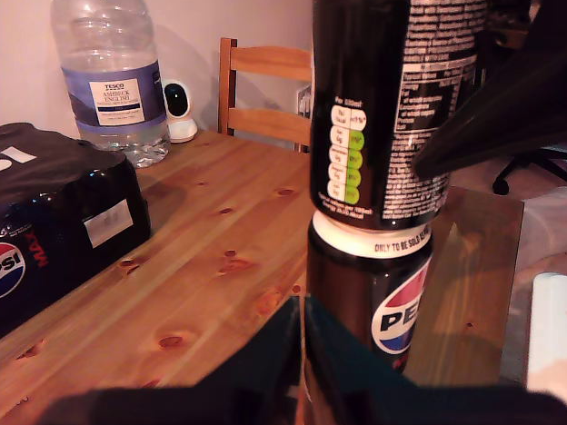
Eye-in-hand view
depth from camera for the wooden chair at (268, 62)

About 89.0 centimetres

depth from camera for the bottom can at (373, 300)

About 19.8 centimetres

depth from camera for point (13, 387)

About 37.4 centimetres

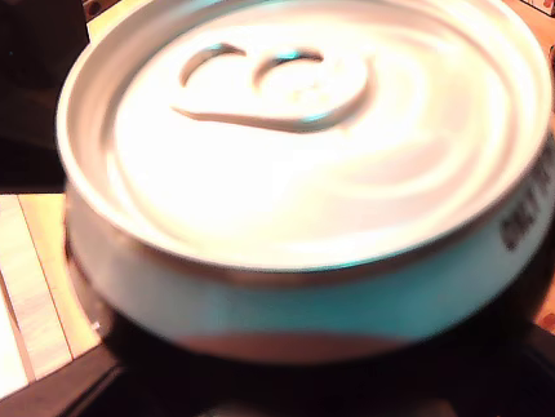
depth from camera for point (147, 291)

About 7.4 centimetres

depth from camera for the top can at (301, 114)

About 8.0 centimetres

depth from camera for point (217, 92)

About 8.6 centimetres

